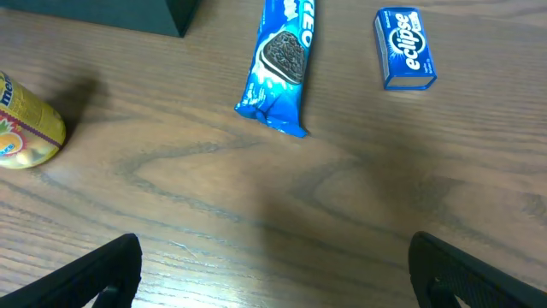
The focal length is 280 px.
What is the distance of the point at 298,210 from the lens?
205 millimetres

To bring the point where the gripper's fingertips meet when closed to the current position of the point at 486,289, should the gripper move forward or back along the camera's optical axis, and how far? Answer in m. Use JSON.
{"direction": "back", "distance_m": 0.034}

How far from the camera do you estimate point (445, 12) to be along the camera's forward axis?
0.917 ft

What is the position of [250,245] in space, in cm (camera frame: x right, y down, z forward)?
(-1.4, 6.5, 19.5)

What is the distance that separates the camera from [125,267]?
88 mm

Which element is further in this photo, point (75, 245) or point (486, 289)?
point (75, 245)

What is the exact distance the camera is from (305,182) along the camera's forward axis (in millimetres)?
212

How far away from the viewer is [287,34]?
21.5 cm

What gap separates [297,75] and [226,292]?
15.9cm

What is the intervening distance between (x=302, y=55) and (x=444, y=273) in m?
0.18

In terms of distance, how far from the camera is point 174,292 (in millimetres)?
184

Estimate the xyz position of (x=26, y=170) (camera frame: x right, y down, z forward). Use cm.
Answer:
(-19.4, 1.4, 21.8)

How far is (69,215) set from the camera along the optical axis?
204 mm

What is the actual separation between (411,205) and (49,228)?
266 millimetres

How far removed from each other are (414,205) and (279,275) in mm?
111

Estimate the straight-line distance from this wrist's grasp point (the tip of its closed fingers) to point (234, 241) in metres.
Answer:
0.11

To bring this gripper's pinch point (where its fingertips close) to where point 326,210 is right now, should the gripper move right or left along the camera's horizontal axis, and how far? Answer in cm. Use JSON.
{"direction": "right", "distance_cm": 4.1}

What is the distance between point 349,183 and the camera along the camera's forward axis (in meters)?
0.21

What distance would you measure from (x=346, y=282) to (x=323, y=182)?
2.78 inches

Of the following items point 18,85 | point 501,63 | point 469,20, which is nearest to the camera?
point 18,85

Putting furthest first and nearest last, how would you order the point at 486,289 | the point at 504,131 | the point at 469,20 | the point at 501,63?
the point at 469,20, the point at 501,63, the point at 504,131, the point at 486,289

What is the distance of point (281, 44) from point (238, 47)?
0.222 ft

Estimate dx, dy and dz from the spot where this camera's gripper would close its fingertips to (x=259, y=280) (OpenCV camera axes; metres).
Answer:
(-0.008, 0.051, 0.092)

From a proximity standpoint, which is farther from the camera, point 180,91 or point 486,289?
point 180,91

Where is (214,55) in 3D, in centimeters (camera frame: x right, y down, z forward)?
(-5.3, -9.1, 26.0)

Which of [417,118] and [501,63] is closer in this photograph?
[417,118]

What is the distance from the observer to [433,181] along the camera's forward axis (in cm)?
21.2
